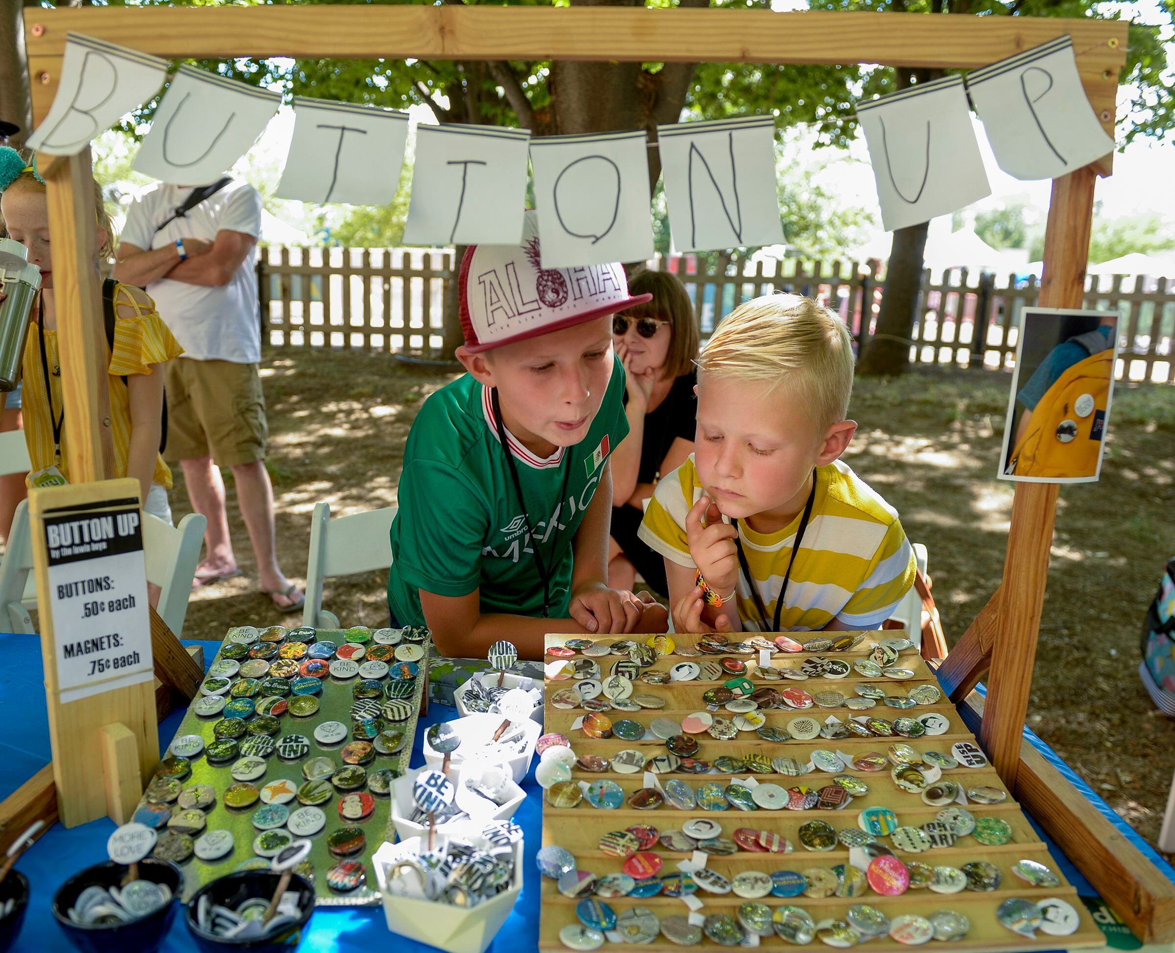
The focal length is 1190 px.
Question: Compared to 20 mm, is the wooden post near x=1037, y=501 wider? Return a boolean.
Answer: true

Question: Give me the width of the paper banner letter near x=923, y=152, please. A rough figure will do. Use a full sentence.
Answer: Measured across, the paper banner letter near x=923, y=152 comes to 103 mm.

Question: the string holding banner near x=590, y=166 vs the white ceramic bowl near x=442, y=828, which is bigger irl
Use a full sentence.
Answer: When sizing up the string holding banner near x=590, y=166 and the white ceramic bowl near x=442, y=828, the larger one is the string holding banner.

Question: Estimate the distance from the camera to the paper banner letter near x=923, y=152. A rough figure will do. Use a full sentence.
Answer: The paper banner letter near x=923, y=152 has a depth from the camera of 904 mm.

